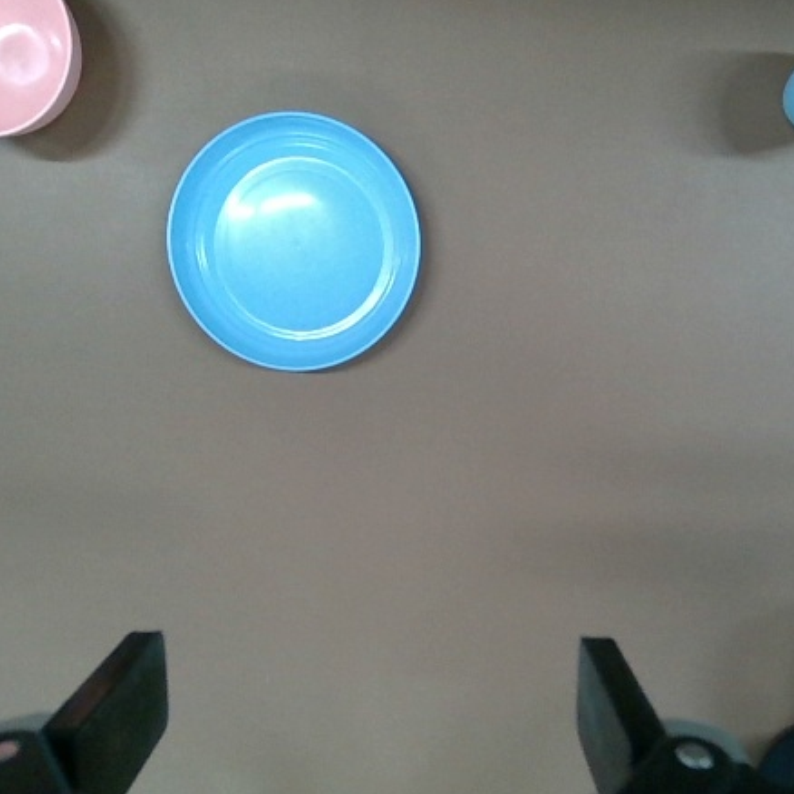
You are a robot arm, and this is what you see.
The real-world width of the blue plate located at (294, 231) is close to 20cm.
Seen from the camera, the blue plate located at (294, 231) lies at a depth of 56cm.
